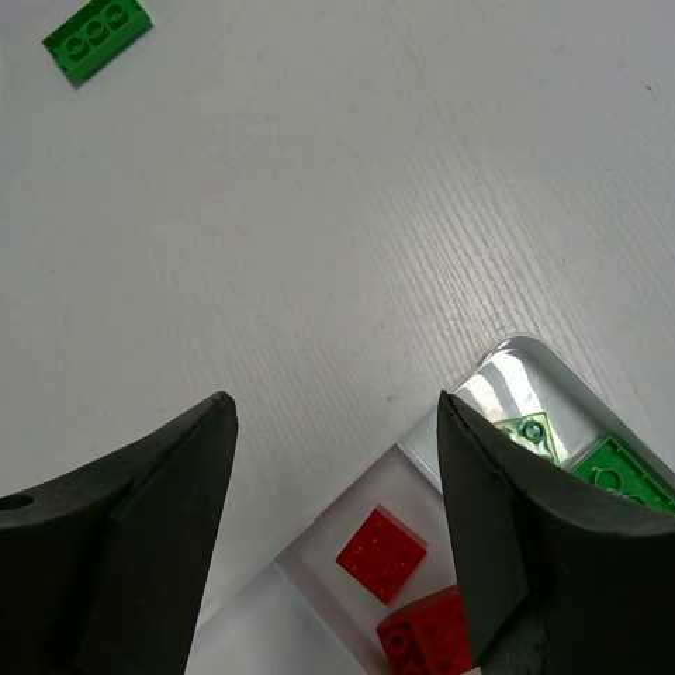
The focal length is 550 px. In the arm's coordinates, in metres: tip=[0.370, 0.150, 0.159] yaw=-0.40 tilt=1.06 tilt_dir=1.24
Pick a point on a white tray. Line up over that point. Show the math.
White tray: at (513, 345)
Going straight down, the gripper lands at: (381, 424)
Gap right in the image ≈ 0.069 m
Gap up in the image ≈ 0.040 m
Image right, in the arm's axes = (cos(yaw), sin(yaw)) = (cos(-0.40), sin(-0.40)) = (0.921, -0.389)
Image up, in the arm's axes = (-sin(yaw), cos(yaw)) = (0.389, 0.921)
Move = gap right · image right + gap up · image up = 0.069 · (0.921, -0.389) + 0.040 · (0.389, 0.921) = (0.079, 0.010) m
Target = tip + move = (0.370, 0.150) + (0.079, 0.010) = (0.449, 0.160) m
Length of the move = √(0.079² + 0.010²) = 0.080 m
Lined up to begin with (within 0.02 m)? 0.080 ≥ 0.02, so no
